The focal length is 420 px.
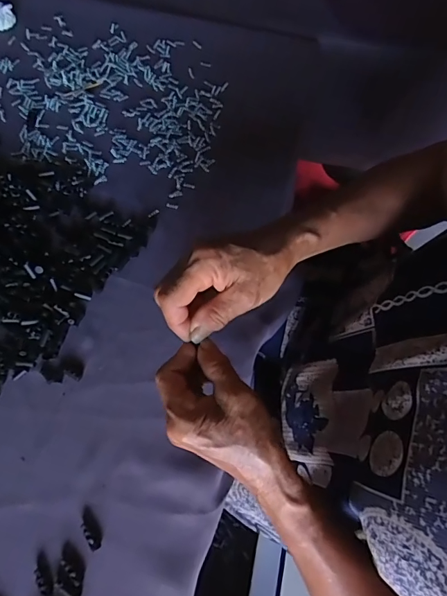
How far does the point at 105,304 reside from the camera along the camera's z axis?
431 mm

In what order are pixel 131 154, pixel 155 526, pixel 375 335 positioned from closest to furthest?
pixel 375 335, pixel 155 526, pixel 131 154

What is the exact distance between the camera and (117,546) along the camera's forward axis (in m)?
0.38

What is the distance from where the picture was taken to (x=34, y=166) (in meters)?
0.46

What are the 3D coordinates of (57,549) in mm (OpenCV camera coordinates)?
(-149, 218, 379)

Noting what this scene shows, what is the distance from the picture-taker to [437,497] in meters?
0.25

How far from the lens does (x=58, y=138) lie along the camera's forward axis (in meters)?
0.48

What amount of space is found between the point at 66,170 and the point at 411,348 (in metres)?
0.40

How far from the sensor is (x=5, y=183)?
0.44 m

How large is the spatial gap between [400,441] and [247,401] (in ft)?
0.32

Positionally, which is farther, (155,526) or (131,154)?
(131,154)

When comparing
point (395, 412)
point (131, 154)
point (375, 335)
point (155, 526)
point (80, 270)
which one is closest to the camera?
point (395, 412)

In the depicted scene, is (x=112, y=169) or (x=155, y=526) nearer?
(x=155, y=526)

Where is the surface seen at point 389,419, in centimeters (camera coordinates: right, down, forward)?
(10.9, 7.9, 29.8)

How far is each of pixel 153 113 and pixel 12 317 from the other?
290 mm

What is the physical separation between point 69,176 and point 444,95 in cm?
49.2

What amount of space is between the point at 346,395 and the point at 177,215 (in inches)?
9.86

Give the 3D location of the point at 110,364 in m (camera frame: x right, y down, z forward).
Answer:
(-0.117, 0.063, 0.419)

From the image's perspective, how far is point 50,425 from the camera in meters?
0.40

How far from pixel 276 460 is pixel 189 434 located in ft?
0.20

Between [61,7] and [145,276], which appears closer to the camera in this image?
[145,276]

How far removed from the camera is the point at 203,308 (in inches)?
12.65

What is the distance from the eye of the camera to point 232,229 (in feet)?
1.50
